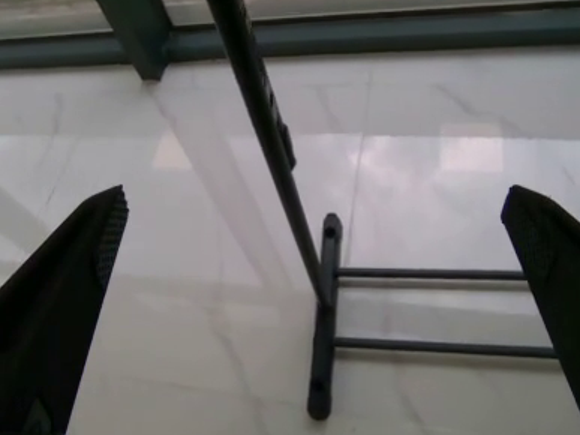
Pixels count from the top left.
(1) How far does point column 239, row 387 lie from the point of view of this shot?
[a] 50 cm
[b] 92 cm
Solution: b
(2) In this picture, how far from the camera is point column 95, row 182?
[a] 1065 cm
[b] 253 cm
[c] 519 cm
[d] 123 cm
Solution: d
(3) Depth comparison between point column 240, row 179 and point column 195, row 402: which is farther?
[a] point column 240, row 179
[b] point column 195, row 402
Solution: a
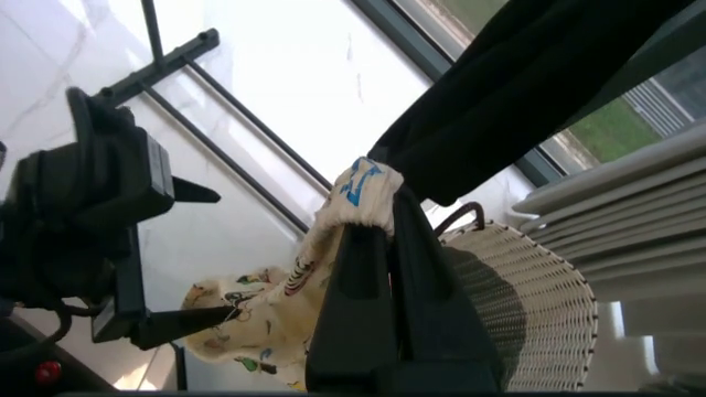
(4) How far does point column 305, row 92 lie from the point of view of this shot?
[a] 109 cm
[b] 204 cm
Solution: a
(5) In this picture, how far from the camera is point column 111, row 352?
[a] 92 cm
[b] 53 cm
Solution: b
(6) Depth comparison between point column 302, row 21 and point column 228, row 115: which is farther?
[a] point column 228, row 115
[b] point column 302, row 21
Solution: b
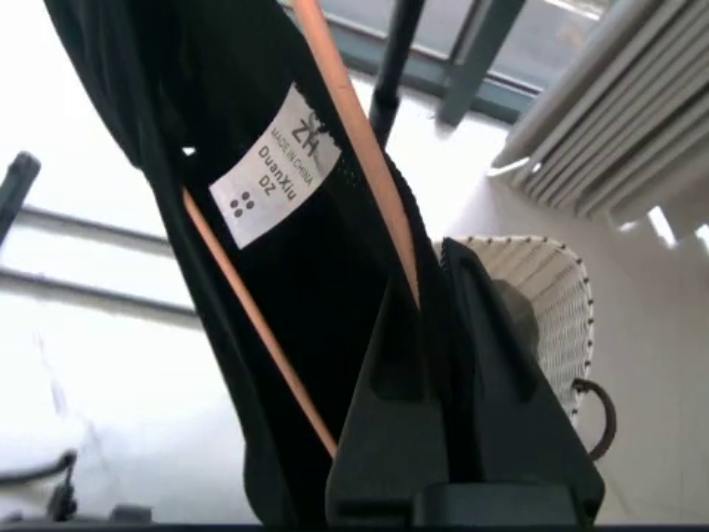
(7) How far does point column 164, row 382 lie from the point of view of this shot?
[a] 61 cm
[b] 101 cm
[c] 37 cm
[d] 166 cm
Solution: b
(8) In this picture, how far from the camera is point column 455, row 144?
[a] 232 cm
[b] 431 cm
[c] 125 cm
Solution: c
